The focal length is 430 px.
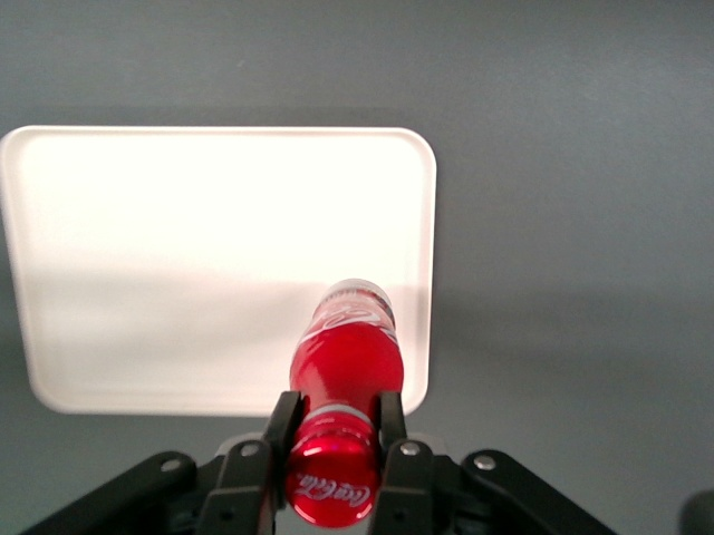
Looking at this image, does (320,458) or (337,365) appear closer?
(320,458)

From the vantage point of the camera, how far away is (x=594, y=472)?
433 millimetres

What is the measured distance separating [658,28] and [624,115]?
72 mm

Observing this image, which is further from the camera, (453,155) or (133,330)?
(133,330)

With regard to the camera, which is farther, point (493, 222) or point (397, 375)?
point (493, 222)

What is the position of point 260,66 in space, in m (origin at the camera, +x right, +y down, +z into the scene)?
(-0.086, -0.171, 0.360)

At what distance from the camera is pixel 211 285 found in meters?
0.39

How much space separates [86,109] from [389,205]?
275 mm

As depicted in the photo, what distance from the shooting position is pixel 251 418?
42.0cm

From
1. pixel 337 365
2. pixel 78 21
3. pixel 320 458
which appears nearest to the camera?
pixel 320 458

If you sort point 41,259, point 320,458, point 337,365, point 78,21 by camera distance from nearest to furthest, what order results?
point 320,458, point 337,365, point 78,21, point 41,259

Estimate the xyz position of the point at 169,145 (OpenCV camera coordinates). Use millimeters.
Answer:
(-167, -107, 370)

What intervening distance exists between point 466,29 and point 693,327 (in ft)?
1.13

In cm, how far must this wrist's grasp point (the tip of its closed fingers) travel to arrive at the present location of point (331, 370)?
1.6

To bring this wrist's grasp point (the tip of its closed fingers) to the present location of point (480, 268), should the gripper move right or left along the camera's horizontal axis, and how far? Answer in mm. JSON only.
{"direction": "right", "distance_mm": 118}

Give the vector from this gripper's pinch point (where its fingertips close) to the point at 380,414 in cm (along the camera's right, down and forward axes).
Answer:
(1.6, -0.7, -1.8)

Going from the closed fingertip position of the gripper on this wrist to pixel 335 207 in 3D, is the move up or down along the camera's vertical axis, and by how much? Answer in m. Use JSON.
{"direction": "up", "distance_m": 0.107}

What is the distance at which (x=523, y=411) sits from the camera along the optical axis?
0.42 m

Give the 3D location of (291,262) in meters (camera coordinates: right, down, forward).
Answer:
(-0.063, -0.005, 0.389)

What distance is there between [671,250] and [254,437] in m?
0.42

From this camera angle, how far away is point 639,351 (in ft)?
1.34

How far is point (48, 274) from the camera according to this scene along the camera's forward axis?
0.39 metres

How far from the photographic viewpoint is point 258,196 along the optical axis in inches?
14.88

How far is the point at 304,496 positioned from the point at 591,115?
0.39 m

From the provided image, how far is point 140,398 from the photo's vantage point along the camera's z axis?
0.41 meters

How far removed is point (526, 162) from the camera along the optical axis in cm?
37.7

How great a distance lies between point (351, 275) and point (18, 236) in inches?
12.00
